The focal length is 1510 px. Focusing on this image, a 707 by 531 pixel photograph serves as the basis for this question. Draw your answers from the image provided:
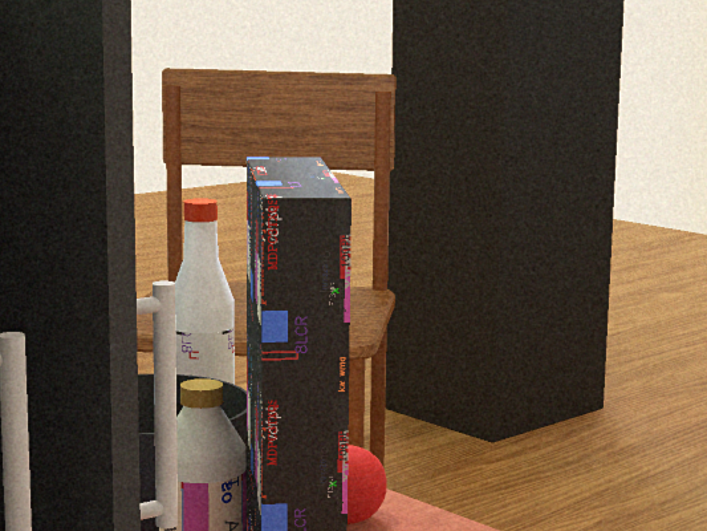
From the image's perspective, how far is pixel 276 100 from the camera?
8.887 feet

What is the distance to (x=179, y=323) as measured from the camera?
4.494 ft

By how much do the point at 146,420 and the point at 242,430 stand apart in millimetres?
146

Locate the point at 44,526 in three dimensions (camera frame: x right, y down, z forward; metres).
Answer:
(-0.159, 0.135, 0.781)

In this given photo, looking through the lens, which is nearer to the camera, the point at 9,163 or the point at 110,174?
the point at 110,174

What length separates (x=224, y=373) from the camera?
4.542ft

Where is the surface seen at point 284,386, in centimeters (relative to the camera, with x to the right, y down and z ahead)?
(-4.4, 7.7, 96.2)

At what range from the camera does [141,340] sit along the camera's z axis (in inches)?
94.74

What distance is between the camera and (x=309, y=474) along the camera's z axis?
97.5cm

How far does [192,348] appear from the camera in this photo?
1369 mm

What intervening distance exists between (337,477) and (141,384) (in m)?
0.371

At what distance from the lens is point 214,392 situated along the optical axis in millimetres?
1056

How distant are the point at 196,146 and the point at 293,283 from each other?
1824mm

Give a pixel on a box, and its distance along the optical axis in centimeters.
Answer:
(297,389), 96.3 centimeters

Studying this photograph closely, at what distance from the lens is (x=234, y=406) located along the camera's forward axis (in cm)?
127.4

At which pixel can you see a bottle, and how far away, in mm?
(206, 505), 1052 mm

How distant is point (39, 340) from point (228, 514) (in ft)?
1.109
